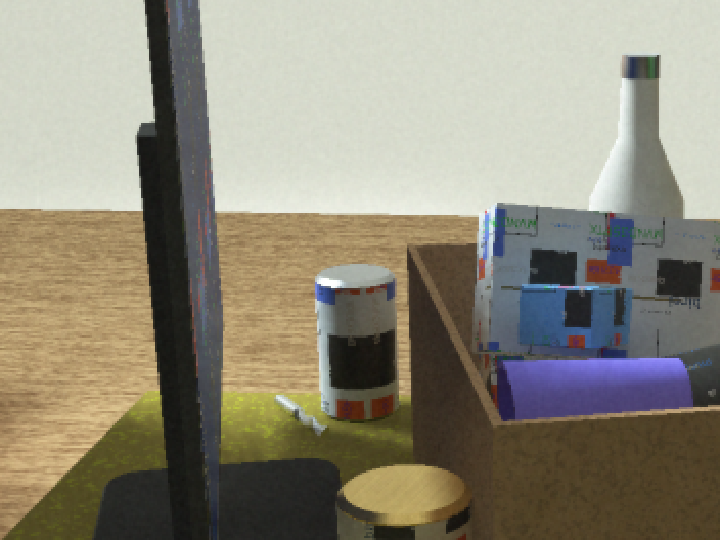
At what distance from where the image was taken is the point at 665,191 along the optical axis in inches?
41.29

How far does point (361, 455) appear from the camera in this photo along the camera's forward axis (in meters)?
1.075

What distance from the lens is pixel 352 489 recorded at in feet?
2.428

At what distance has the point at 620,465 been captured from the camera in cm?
67.0

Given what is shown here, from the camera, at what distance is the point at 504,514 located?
0.671 m

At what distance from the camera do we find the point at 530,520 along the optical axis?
0.673 metres

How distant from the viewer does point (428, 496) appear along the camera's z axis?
2.385 feet

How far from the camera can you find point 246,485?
3.288 feet
